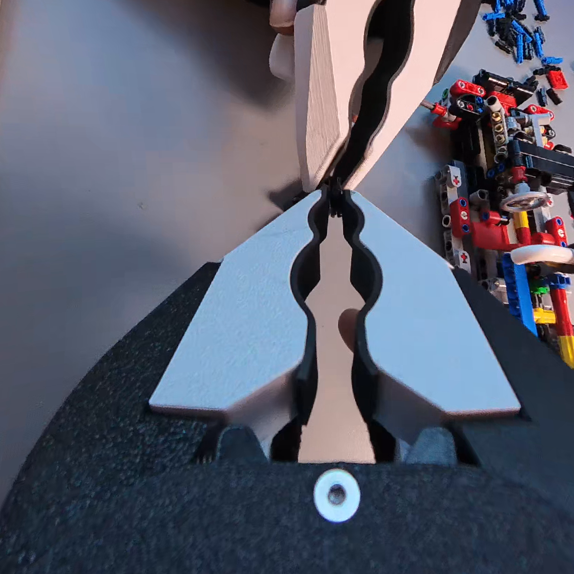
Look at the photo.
Could you estimate how far pixel x=161, y=187 is from the camera in mm? Digits only. 185
From the camera, how far is pixel x=502, y=338 in mm? Digits only. 73
Estimate how far from the lens pixel x=373, y=3 is. I need it in mm. Digits only. 118
Would pixel x=154, y=90 be farther from the viewpoint than pixel x=441, y=245? no
Do you think pixel x=450, y=510 or pixel x=217, y=309 is closer to the camera? pixel x=450, y=510
